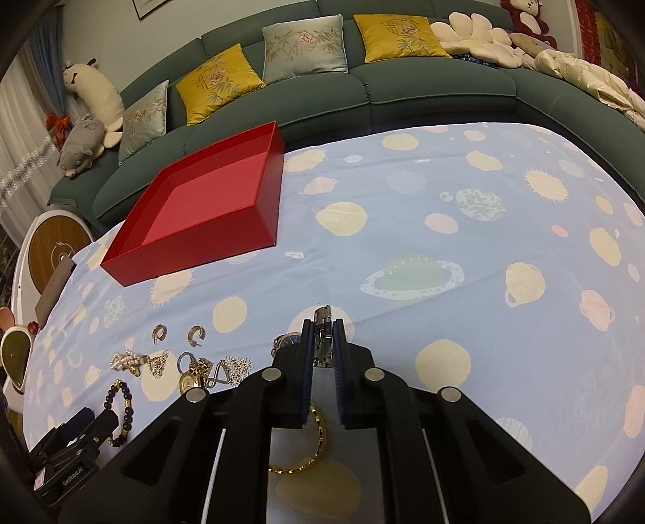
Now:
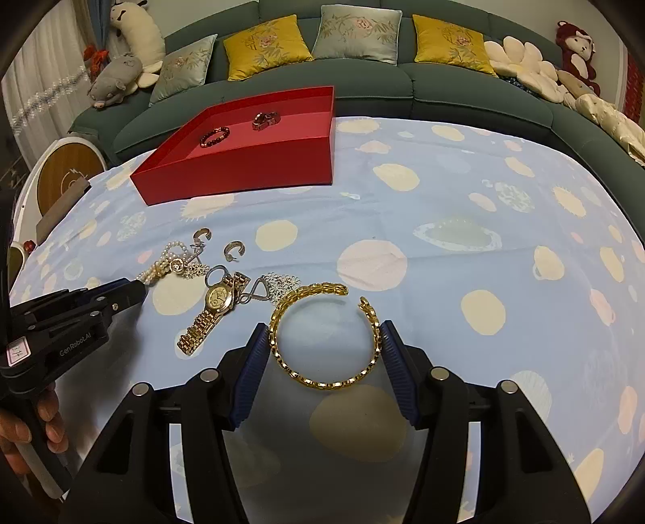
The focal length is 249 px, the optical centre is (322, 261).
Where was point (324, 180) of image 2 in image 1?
[267, 243]
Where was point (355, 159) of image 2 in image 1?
[299, 207]
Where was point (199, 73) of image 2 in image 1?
[159, 123]
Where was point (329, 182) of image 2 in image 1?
[273, 243]
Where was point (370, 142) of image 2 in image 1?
[315, 180]
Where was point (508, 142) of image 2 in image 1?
[469, 133]
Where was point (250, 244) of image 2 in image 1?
[208, 327]
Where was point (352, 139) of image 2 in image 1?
[298, 180]
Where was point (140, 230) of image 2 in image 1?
[121, 316]
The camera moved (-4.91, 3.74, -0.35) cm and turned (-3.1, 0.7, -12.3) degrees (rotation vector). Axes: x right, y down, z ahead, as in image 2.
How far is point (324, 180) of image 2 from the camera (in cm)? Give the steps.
In image 1: (267, 243)
Lens distortion: small
With the camera's turn undone = (267, 243) rotated by (3.1, -0.7, 12.3) degrees = (270, 218)
Parallax in x = 270 − 324 = -54 px
Pixels from centre = 270 − 322 = -52 px
Depth = (focal length × move right − pixels from centre × move ahead) ÷ parallax = (249 × (-4.91) − (-52) × (-0.35)) ÷ (-54) = (-1222.59 − 18.2) ÷ (-54) = -1240.79 ÷ (-54) = 23.0 cm
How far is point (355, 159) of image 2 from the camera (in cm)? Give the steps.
In image 1: (299, 207)
Lens distortion: too large to triangulate
Depth ≈ 25.7 cm
